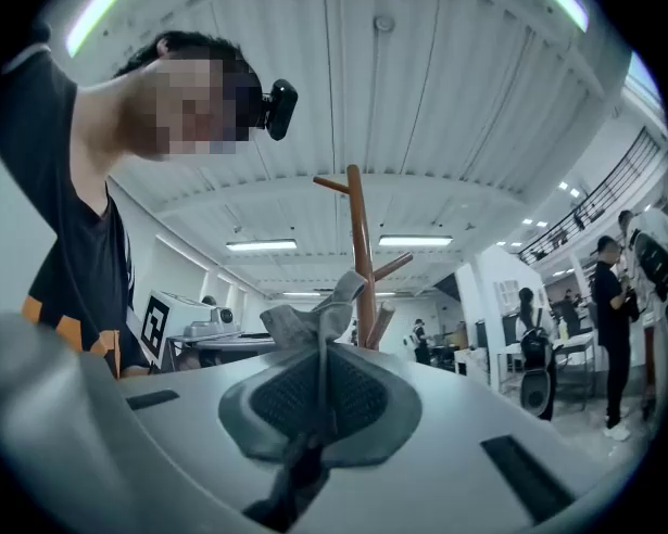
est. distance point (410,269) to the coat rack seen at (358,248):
13.7 feet.
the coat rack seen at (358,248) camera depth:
1.0 feet.
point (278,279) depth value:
14.8 feet.
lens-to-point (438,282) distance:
13.8 feet.
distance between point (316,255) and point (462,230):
9.9 feet.
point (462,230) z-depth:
8.7 feet.
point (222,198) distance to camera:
5.6 feet.
